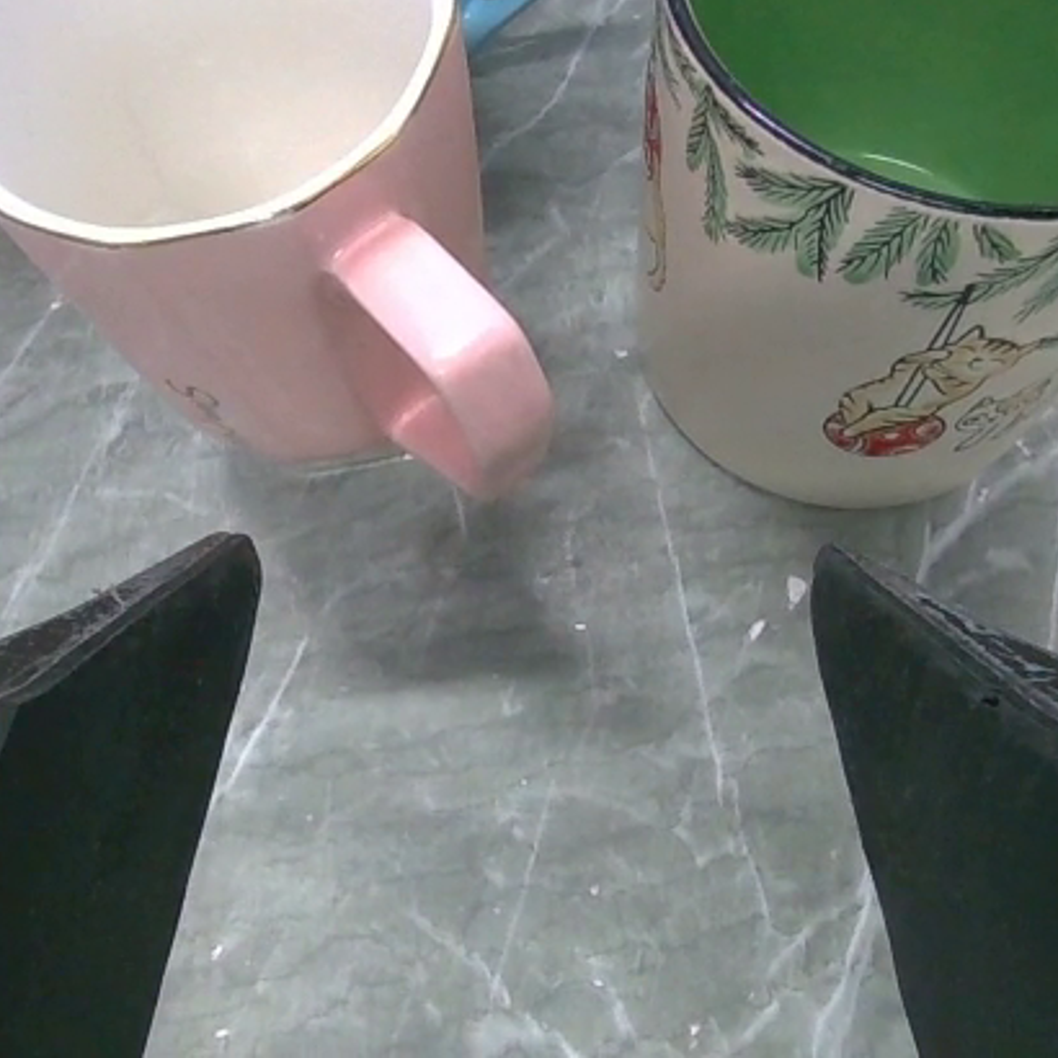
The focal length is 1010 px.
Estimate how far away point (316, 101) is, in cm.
20.5
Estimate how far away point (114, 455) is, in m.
0.249
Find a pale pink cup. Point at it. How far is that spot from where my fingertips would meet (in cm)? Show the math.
Where the fingertips would meet: at (550, 573), depth ≈ 14.9 cm
Pale pink cup: at (197, 78), depth ≈ 19.7 cm
Forward = object depth - fingertip depth = 19.7 - 14.9 = 4.8 cm
Right of the fingertips ≈ -6.9 cm
Down from the fingertips ≈ -9.1 cm
Distance = √(forward² + right² + down²) = √(4.8² + (-6.9)² + (-9.1)²) = 12.4 cm
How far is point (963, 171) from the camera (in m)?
0.244
